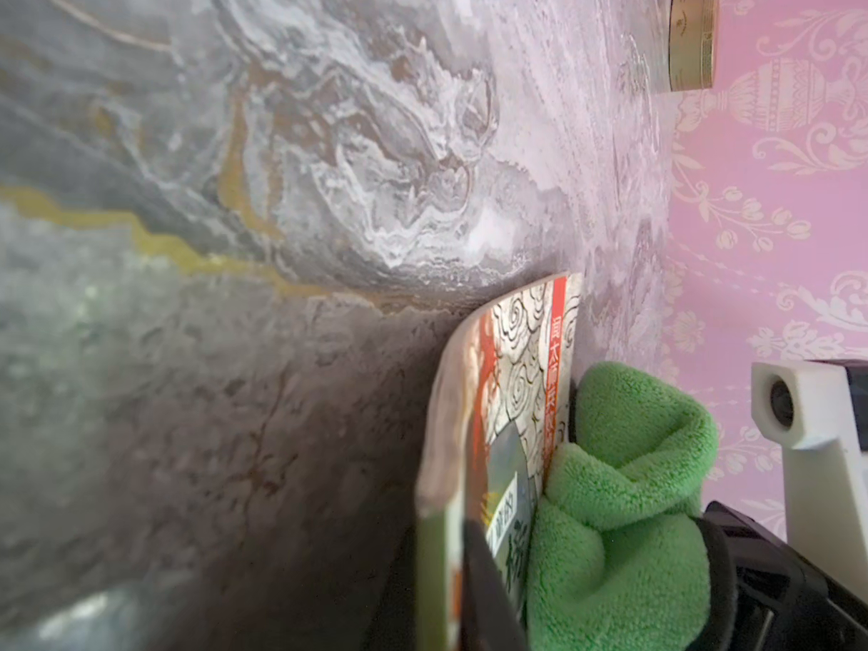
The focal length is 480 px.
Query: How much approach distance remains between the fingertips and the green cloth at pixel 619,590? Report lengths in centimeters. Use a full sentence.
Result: Projected onto the approach axis, the distance from the fingertips to the green cloth at pixel 619,590 comes to 3.5 cm.
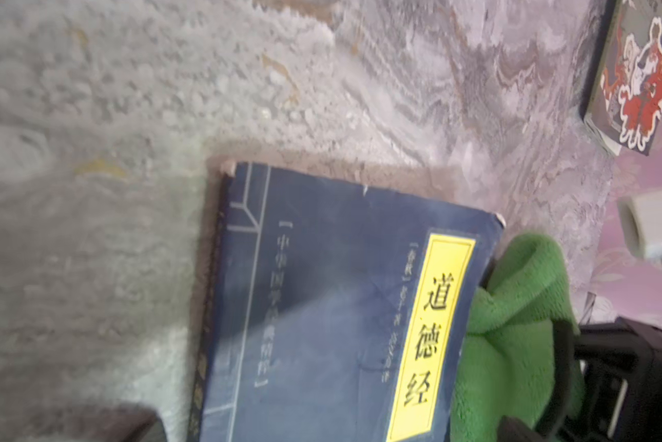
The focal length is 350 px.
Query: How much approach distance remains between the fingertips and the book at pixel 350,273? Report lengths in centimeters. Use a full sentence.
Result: Projected onto the approach axis, the distance from the fingertips to the book at pixel 350,273 comes to 4.2 cm.
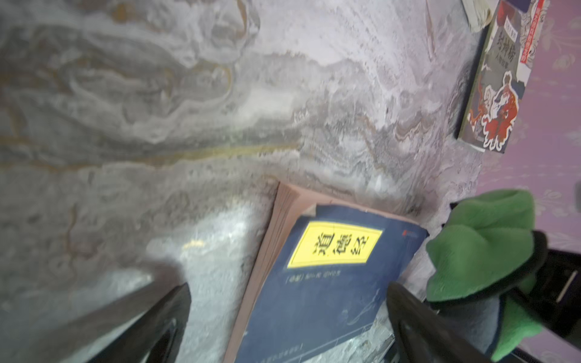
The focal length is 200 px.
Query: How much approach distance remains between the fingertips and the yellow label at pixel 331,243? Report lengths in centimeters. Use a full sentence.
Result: Projected onto the approach axis, the distance from the fingertips to the yellow label at pixel 331,243 comes to 4.7 cm.
